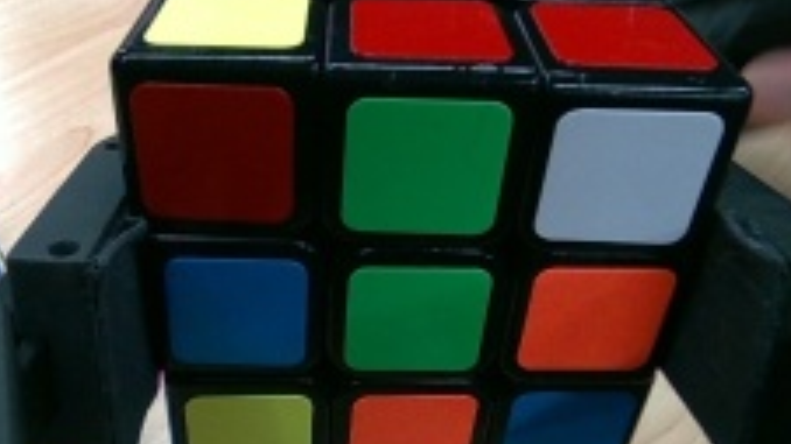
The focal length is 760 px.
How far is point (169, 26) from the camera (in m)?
0.077
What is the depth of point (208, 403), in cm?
9.0
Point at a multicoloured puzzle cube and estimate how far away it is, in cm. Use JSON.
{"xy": [428, 106], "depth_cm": 7.2}
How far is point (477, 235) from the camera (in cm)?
7.9
